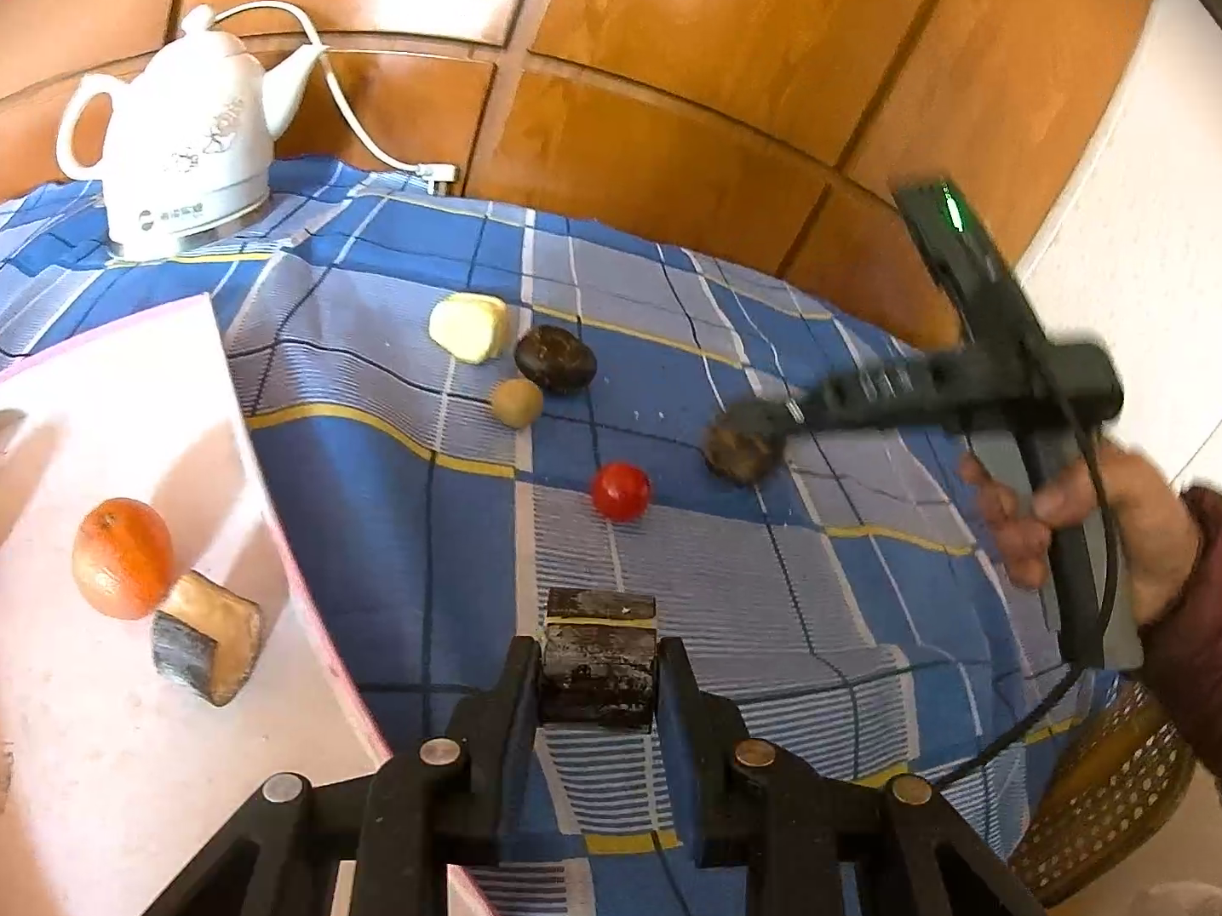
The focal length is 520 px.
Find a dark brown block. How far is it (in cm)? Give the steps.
Location: (599, 637)
Opposite edges: (541, 655), (656, 662)
Apparent span = √((656 - 541)² + (662 - 655)²) = 115 px
True span ≈ 2.5 cm
Distance = focal length · true span / apparent span = 520 · 2.5 / 115 = 11.3 cm
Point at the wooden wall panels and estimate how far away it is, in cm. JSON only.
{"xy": [684, 92], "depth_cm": 39.4}
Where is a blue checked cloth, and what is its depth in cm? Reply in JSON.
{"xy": [769, 603], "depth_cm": 23.2}
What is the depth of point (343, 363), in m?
0.216
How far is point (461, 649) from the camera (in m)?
0.157
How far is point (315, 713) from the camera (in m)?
0.134
